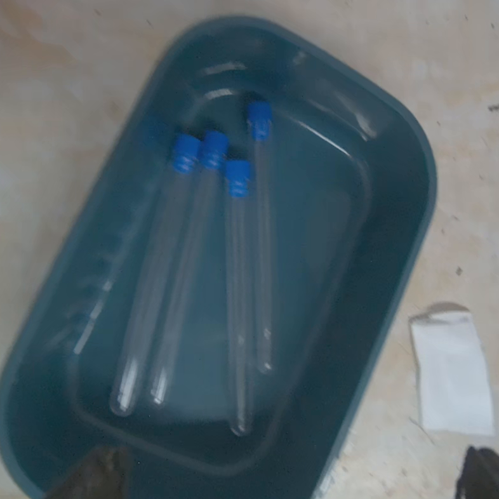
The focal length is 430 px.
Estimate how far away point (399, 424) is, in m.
0.297
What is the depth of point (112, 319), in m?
0.244
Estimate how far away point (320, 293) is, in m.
0.282
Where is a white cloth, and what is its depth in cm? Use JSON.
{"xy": [453, 378], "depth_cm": 30.3}
